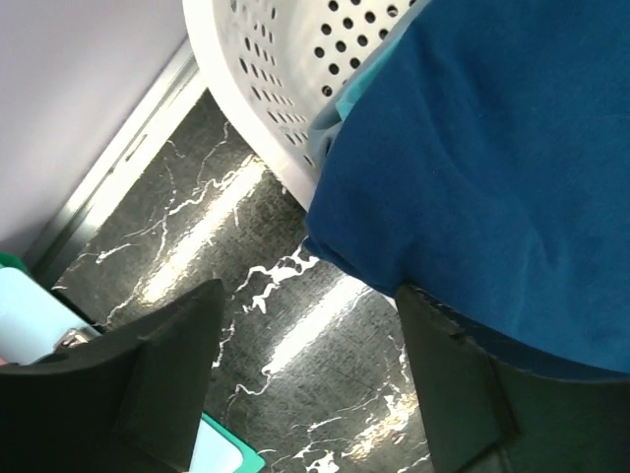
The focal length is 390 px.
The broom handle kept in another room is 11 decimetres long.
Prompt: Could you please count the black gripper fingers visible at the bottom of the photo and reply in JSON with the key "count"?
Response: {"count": 2}

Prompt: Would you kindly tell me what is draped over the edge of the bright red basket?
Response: The basket is white rather than red, and a dark blue cloth is draped over its edge.

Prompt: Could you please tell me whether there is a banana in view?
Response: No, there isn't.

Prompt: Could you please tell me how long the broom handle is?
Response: 11 decimetres

Prompt: Are my fingertips within 2 inches of the spot @ 492,168? Format: JSON
Response: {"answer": false}

